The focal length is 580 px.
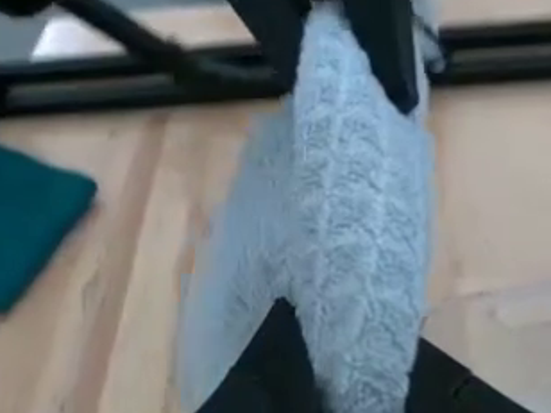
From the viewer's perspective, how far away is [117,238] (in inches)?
15.45

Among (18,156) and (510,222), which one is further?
(18,156)

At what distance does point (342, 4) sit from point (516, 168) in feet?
1.088

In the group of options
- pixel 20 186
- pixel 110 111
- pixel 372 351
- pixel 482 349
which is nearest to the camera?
pixel 372 351

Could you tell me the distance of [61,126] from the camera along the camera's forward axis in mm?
464

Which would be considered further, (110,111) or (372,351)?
(110,111)

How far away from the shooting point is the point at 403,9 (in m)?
0.093

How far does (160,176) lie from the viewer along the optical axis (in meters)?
0.420

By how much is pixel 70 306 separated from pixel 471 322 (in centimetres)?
24.6

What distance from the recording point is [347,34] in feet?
0.303

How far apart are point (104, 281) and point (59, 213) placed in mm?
62

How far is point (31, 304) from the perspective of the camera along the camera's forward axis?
0.370 meters

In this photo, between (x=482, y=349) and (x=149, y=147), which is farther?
(x=149, y=147)

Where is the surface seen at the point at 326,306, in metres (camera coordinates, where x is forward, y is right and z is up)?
(0.076, 0.007, -0.013)

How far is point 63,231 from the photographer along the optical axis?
1.296ft

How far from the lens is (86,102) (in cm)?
46.8

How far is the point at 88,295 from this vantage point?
0.369 m

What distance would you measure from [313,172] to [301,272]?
0.56 inches

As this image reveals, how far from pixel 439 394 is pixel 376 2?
0.059m

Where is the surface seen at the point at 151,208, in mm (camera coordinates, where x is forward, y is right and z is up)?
(405, -87, -1)

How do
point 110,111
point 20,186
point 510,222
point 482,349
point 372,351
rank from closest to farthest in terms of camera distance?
point 372,351 < point 482,349 < point 510,222 < point 20,186 < point 110,111

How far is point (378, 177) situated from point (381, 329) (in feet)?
0.070

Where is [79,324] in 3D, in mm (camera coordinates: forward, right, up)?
(357, -121, -73)
